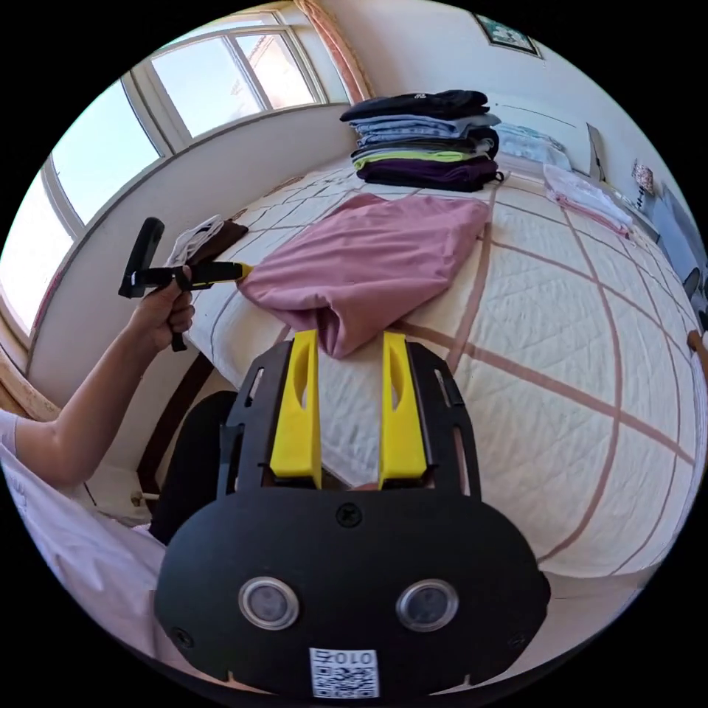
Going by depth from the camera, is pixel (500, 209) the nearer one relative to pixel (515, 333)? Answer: No.
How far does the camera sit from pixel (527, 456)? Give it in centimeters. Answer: Roughly 11.0 cm.
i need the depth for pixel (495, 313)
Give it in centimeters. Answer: Roughly 16.3 cm.
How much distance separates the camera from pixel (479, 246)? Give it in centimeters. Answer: Roughly 21.2 cm.
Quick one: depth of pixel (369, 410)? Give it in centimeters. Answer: Roughly 16.7 cm.
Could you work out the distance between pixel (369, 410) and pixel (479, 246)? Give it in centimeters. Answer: Roughly 24.4 cm.
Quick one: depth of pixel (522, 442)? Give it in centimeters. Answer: Roughly 11.6 cm.
